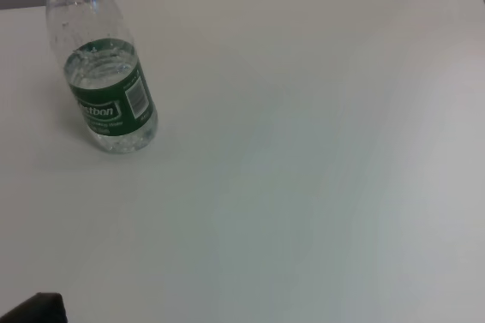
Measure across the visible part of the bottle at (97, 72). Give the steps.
Actual size ≈ 5.8 cm
Opposite edges: (68, 85), (137, 55)
Apparent size = sqrt((137 - 68)^2 + (85 - 55)^2) = 75 px
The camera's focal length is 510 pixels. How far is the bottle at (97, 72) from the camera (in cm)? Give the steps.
Depth = focal length * actual size / apparent size = 510 * 5.8 / 75 = 39.4 cm
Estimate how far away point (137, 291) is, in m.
0.37
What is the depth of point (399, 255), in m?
0.37
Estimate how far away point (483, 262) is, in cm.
37.2
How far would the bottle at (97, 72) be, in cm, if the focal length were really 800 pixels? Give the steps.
Depth = focal length * actual size / apparent size = 800 * 5.8 / 75 = 61.9 cm
